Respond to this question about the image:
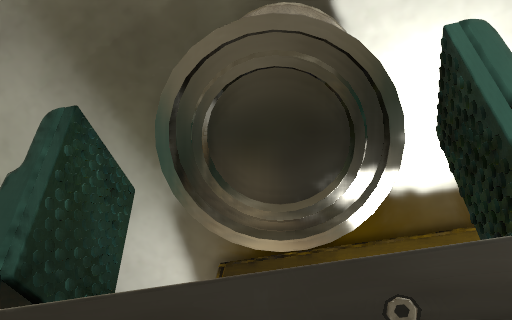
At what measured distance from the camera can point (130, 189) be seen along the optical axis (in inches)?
5.75

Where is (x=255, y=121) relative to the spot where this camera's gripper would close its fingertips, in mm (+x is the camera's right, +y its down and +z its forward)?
(-3, 0, 9)

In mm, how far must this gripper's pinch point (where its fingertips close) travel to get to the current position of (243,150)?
17

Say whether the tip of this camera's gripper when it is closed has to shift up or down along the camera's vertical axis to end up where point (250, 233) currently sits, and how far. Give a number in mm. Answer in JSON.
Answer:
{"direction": "down", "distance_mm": 35}

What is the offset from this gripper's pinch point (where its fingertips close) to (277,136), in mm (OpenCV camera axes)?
(4, 4, 10)

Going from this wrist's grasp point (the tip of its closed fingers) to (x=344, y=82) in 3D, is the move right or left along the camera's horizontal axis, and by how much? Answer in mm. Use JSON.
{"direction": "right", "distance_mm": 23}

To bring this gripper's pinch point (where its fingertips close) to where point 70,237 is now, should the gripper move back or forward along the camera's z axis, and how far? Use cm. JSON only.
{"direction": "back", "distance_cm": 2.0}

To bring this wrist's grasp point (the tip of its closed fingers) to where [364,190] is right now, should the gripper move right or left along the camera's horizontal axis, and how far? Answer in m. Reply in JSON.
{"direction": "right", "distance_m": 0.032}

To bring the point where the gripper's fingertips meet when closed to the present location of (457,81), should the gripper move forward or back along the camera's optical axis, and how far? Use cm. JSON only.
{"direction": "back", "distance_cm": 2.7}

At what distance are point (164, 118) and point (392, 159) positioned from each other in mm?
69

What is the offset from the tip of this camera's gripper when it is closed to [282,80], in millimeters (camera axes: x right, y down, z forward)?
(5, -12, 4)

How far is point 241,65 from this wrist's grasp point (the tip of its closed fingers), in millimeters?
17

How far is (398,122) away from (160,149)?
2.80 inches

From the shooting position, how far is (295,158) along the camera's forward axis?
0.143 m

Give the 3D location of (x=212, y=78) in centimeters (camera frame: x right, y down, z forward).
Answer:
(-1.3, -2.4, 13.7)

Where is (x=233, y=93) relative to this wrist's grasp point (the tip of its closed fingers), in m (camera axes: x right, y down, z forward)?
(-0.009, -0.008, 0.007)

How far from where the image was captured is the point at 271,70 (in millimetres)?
134

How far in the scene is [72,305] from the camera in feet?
0.239

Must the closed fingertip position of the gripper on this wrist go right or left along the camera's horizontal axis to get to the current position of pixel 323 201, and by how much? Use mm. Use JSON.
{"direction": "right", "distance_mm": 19}

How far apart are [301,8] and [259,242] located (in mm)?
95
